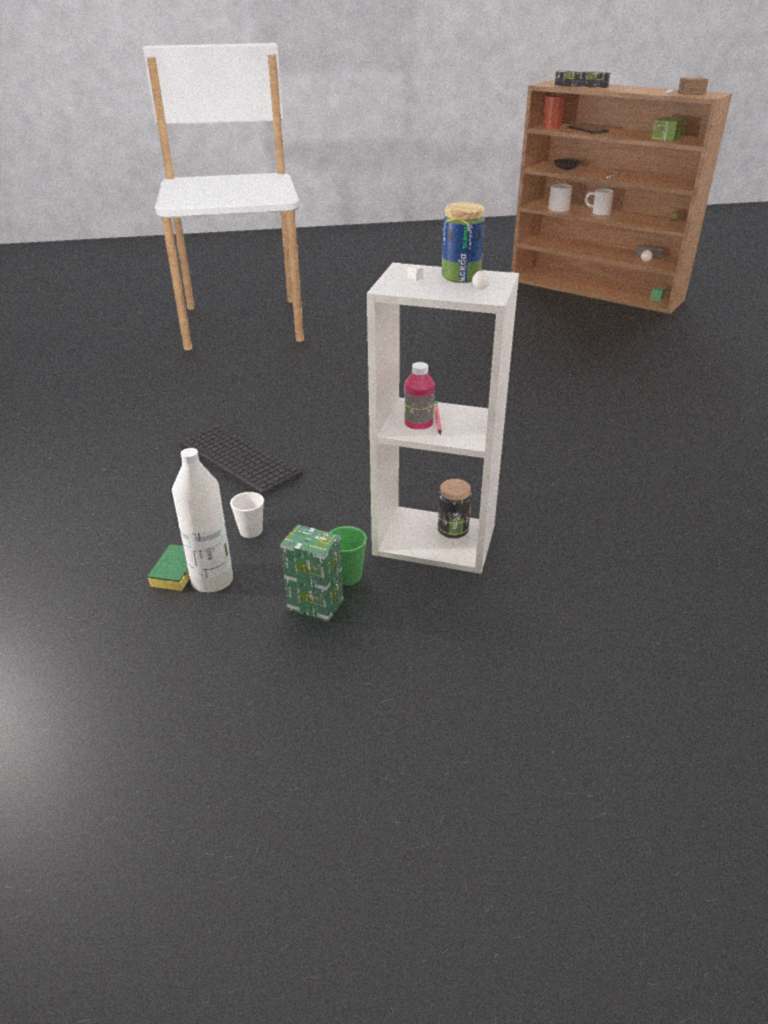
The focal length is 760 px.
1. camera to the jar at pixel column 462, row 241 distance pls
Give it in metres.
1.32
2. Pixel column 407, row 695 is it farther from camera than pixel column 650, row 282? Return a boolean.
False
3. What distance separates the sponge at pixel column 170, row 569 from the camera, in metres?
1.59
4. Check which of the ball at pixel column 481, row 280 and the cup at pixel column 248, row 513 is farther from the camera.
cup
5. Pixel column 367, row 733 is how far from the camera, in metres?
1.28
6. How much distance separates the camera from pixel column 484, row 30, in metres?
3.42
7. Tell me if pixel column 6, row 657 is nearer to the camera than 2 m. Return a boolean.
True
